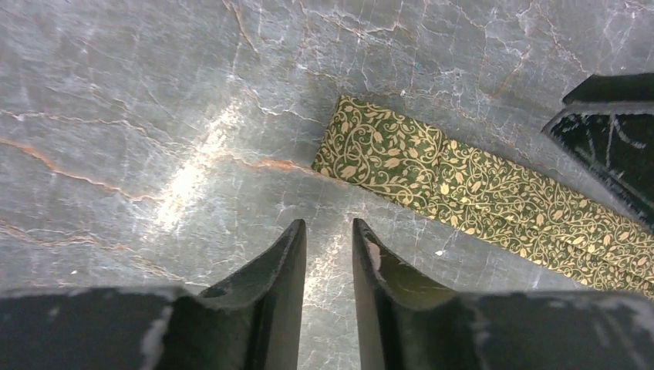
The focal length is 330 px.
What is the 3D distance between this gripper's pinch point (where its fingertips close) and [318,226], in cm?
5.7

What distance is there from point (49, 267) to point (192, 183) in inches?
3.55

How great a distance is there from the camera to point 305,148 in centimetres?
19.7

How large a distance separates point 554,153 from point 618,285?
11.7 centimetres

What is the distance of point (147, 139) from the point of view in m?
0.182

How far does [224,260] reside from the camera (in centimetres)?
19.9

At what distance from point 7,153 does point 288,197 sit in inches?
5.79

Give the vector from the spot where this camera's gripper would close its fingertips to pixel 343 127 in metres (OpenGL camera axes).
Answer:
(0.008, 0.048, -0.017)

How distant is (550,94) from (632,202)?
5.30 inches

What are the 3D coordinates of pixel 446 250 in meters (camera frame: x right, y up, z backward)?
(0.077, -0.043, -0.223)

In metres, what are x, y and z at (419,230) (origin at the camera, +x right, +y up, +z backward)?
(0.057, -0.029, -0.217)

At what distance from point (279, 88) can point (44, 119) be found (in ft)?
0.404

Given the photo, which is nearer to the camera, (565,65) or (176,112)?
(176,112)

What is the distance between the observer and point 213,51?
0.592ft

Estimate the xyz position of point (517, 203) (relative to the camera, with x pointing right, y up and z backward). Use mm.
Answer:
(119, -11, -212)

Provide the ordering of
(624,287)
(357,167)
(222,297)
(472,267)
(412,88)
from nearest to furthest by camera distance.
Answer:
(222,297), (357,167), (412,88), (472,267), (624,287)

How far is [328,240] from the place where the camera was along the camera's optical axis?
0.208 meters

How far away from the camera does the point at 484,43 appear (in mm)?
205

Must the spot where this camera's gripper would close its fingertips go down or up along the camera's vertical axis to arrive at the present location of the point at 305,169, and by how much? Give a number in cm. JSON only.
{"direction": "up", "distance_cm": 2.9}

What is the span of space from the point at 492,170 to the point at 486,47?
77 millimetres

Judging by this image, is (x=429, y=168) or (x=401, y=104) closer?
(x=429, y=168)

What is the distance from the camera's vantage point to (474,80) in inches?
8.19

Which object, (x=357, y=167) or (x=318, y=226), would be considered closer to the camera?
(x=357, y=167)

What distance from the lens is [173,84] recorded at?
0.180 metres

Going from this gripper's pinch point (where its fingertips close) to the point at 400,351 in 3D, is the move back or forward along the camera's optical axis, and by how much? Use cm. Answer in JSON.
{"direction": "back", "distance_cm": 9.6}

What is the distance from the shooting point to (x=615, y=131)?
108 mm

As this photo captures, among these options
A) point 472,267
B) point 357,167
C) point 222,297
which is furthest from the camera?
point 472,267
